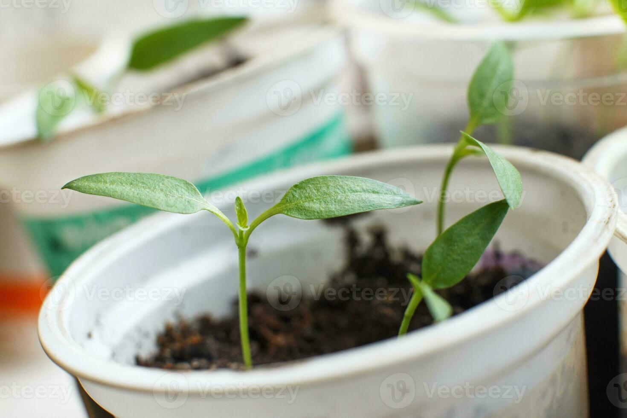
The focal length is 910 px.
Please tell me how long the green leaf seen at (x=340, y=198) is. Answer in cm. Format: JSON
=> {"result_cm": 2.4}
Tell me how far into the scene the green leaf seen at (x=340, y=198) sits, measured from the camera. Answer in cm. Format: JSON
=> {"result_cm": 13.9}
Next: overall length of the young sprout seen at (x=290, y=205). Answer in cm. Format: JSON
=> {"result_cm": 5.6}
